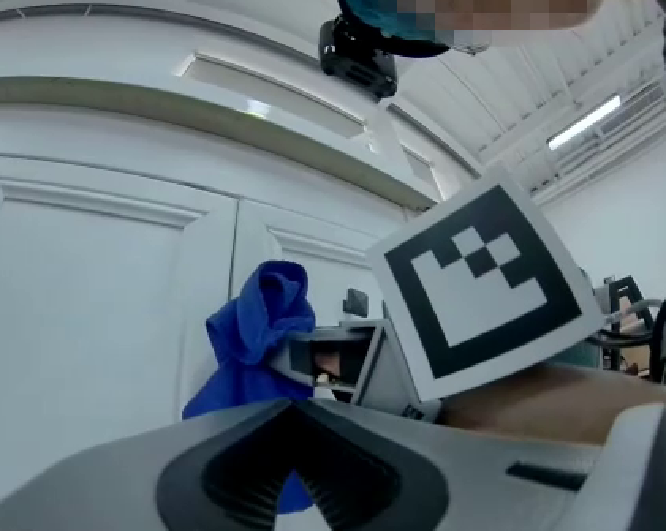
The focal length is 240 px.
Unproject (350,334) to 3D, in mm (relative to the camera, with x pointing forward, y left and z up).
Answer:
(108, -8, -32)

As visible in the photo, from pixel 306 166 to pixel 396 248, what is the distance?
0.929 ft

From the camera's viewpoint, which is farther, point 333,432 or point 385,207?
point 385,207

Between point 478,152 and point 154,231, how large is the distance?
4.007m

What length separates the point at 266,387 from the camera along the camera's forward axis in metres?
0.139

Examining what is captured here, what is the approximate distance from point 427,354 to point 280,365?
97mm

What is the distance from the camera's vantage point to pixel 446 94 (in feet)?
7.624

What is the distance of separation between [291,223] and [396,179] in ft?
0.706

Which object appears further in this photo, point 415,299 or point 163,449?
point 415,299

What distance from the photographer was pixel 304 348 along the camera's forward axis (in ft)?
0.416

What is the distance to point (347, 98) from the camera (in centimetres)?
200.2

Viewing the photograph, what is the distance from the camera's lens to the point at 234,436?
0.063m

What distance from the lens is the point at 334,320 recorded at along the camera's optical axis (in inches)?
10.37

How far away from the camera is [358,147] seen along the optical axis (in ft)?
1.187

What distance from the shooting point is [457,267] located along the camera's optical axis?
78 mm

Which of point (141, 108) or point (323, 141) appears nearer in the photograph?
point (141, 108)

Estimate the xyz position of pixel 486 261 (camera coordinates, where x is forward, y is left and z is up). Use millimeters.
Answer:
(74, -50, 2)

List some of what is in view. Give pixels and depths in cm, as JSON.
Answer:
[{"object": "cloth", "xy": [260, 329], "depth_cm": 13.7}]
